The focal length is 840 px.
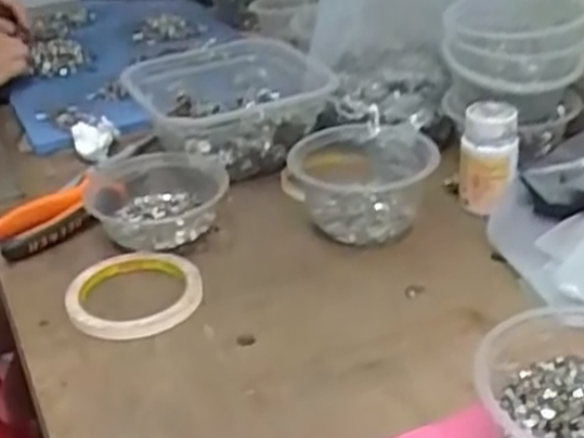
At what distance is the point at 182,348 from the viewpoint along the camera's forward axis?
0.572 metres

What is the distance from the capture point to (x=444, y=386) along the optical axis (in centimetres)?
50.4

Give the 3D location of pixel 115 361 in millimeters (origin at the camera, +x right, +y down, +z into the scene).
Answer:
(-119, 96, 565)

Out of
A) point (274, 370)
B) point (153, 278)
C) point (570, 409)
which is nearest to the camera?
point (570, 409)

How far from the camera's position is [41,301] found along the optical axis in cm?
60.2

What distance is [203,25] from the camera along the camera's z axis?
1.107m

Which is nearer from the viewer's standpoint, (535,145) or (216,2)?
(535,145)

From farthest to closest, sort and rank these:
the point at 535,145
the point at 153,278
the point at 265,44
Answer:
1. the point at 265,44
2. the point at 535,145
3. the point at 153,278

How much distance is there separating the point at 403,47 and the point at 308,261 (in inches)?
11.15

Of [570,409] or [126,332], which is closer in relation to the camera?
[570,409]

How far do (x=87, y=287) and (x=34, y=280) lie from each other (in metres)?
0.055

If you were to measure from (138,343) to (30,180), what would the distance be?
27.9 cm

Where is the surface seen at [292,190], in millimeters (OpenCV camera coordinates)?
(0, -26, 764)

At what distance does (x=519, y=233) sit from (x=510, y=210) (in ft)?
0.103

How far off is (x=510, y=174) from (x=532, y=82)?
8.2cm

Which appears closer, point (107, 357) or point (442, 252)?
point (107, 357)

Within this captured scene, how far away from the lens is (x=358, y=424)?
0.481 metres

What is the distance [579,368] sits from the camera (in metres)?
0.443

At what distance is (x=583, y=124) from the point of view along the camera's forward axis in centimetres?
71.5

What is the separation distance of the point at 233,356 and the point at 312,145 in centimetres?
22.4

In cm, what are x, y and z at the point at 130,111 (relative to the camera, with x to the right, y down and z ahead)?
(-16.7, -11.1, 86.5)

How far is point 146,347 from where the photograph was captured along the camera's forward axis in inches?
22.59

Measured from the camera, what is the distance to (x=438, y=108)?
0.772m
